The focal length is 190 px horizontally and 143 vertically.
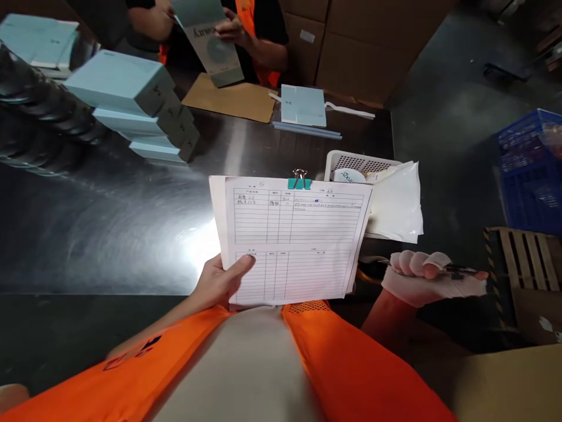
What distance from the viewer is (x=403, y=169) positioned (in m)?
0.575

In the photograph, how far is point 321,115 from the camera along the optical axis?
0.844 meters

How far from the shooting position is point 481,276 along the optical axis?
17.1 centimetres

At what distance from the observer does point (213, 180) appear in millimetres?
270

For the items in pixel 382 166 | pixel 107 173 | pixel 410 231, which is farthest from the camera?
pixel 107 173

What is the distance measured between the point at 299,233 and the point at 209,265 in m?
0.155

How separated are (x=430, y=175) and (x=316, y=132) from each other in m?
1.602

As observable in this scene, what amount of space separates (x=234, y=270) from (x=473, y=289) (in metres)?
0.321

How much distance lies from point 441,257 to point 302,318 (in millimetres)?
230

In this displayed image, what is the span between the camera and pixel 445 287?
198 mm

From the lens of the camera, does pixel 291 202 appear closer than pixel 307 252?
Yes

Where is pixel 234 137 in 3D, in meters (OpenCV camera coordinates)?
(-0.570, -1.265, 2.616)

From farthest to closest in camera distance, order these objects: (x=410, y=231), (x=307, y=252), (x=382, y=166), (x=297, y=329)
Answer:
(x=382, y=166) > (x=410, y=231) > (x=307, y=252) > (x=297, y=329)

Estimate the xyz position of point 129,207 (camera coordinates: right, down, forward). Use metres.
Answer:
(-0.476, -0.013, 0.718)

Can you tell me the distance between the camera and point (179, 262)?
26.13 inches

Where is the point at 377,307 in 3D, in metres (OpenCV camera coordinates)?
(0.162, 0.218, 0.286)

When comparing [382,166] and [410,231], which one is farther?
[382,166]

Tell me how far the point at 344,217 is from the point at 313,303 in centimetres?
22.8

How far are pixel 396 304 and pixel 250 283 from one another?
0.780 feet

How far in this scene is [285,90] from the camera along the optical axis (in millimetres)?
874

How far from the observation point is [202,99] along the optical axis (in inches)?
32.66

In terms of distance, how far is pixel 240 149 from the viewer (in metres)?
2.835

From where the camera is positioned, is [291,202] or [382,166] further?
[382,166]
